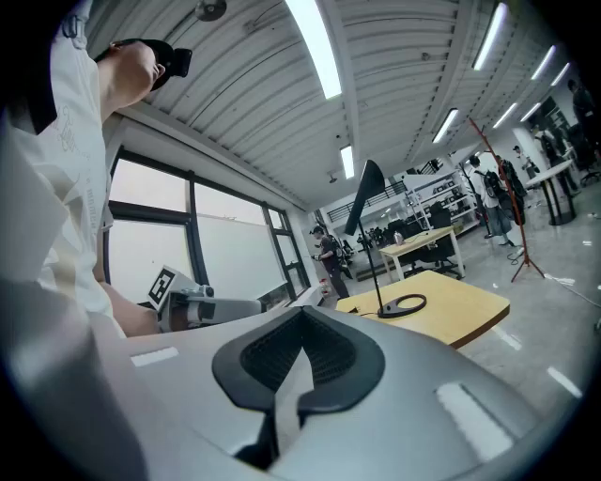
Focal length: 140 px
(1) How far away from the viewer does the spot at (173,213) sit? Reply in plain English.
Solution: Approximately 1.16 m.
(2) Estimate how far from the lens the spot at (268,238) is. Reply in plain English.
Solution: I'd say 2.83 m.
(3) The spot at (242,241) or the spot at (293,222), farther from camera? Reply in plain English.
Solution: The spot at (293,222), it's more distant.
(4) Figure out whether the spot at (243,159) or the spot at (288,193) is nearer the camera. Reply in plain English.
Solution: The spot at (243,159) is nearer.
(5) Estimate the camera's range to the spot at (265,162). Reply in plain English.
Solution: It's 2.32 m away.
